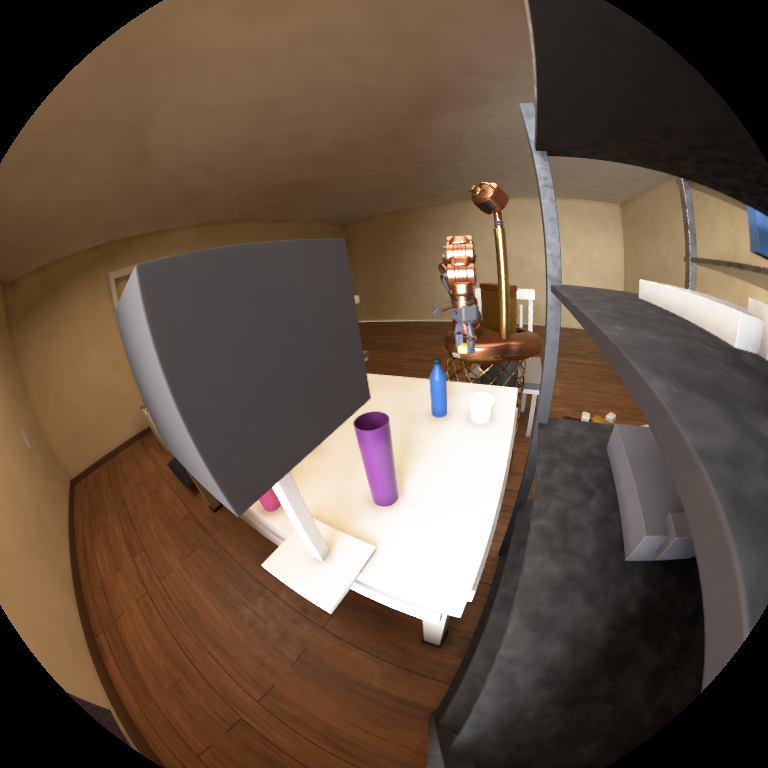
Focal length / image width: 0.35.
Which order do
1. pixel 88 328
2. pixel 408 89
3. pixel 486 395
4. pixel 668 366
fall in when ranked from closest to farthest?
pixel 668 366, pixel 486 395, pixel 408 89, pixel 88 328

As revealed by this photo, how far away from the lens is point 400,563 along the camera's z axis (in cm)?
46.8

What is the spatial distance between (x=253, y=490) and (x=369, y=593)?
18.59 inches

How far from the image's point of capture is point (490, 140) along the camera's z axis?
5.814 feet

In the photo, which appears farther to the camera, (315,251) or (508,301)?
(508,301)

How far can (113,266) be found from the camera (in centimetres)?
191.3

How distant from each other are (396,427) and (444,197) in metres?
5.16

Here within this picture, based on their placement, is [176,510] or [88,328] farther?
[88,328]

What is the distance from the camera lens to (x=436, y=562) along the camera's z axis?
45.8 cm

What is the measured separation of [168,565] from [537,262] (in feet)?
21.84

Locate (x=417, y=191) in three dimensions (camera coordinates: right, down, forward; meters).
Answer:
(0.583, -3.349, 3.785)

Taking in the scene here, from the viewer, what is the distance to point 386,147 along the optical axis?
200.8cm

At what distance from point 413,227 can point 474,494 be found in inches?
237.77

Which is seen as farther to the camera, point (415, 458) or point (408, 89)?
point (408, 89)

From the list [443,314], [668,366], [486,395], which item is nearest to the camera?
[668,366]

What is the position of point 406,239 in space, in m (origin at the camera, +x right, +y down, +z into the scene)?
(0.515, -3.309, 5.490)

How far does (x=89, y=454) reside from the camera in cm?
182.4

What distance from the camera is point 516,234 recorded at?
4.33 meters

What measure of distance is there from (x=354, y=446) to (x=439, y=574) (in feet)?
1.69

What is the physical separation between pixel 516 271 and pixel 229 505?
230.15 inches

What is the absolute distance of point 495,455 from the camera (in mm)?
727

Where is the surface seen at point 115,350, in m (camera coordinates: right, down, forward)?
(-3.460, -0.432, 2.174)

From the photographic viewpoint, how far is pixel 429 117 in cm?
141.9
